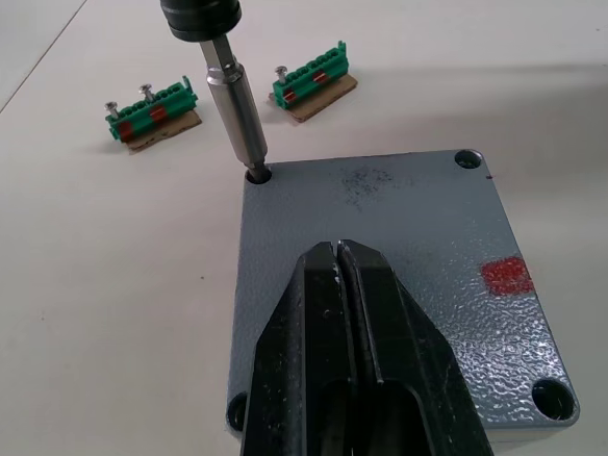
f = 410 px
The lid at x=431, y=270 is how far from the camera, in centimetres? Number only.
10

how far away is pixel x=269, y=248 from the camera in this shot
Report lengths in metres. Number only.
0.11

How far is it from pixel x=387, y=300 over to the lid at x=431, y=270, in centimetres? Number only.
3

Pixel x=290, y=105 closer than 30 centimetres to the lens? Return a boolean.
True

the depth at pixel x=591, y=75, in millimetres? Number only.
224

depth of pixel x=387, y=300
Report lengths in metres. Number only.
0.08

